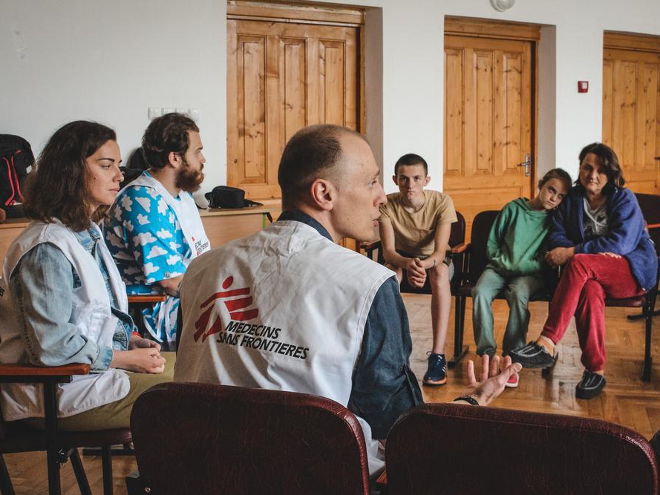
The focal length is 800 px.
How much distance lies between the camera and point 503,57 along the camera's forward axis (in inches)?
302

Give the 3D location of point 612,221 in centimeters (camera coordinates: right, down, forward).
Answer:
(140, -13, 395)

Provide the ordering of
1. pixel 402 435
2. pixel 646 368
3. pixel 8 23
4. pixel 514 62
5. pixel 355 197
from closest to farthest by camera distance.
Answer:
pixel 402 435, pixel 355 197, pixel 646 368, pixel 8 23, pixel 514 62

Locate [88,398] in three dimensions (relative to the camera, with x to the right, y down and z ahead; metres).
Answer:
(-0.64, 0.40, 2.11)

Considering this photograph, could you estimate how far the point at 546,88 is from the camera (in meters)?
7.79

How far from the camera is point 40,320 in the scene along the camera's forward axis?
80.1 inches

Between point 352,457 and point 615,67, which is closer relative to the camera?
point 352,457

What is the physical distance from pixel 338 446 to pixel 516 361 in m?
2.80

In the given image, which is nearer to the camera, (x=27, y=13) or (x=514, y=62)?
(x=27, y=13)

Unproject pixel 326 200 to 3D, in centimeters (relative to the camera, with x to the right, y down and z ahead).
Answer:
(-1, -10, 163)

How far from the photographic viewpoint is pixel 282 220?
5.27ft

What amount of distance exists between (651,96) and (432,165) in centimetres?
335

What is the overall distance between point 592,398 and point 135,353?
7.52 ft

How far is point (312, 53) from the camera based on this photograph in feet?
21.4

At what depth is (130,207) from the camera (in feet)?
9.21

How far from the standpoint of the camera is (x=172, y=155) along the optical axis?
2.94 metres

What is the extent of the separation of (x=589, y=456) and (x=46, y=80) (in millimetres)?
4991

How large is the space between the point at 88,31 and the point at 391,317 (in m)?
4.69

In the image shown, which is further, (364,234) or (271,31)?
(271,31)

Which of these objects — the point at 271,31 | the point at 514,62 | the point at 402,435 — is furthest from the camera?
the point at 514,62

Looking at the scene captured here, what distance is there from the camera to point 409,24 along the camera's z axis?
6.76 meters

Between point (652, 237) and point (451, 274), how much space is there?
5.45 feet

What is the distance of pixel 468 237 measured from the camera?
7712 millimetres
